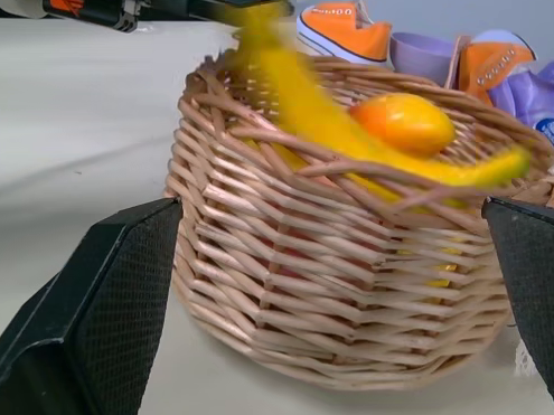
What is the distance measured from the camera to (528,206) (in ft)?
0.291

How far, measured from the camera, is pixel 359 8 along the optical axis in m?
0.706

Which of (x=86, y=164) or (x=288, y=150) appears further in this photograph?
(x=86, y=164)

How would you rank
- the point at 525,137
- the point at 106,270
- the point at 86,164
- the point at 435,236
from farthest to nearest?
1. the point at 86,164
2. the point at 525,137
3. the point at 435,236
4. the point at 106,270

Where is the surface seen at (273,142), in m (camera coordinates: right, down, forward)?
(-0.001, -0.023, 0.157)

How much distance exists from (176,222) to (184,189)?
100 mm

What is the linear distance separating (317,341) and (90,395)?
0.412 feet

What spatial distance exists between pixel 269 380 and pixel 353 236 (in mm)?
82

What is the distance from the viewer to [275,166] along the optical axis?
0.154 m

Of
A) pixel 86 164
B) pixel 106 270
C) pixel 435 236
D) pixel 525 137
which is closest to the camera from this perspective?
pixel 106 270

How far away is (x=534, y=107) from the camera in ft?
1.167

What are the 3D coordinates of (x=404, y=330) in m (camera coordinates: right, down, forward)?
(0.050, 0.048, 0.173)

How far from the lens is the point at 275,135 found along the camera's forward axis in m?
0.154

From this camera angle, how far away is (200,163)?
0.602ft

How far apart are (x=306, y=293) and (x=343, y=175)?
0.051 meters

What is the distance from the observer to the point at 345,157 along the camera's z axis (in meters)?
0.149

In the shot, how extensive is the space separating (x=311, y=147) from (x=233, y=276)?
65 mm

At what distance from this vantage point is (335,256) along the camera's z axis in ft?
0.532

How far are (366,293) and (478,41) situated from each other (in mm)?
467

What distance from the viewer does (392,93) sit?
0.277 meters

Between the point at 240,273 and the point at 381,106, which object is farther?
the point at 381,106

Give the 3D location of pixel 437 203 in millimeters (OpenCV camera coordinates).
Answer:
(54, -2, 147)

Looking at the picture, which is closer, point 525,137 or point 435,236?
point 435,236
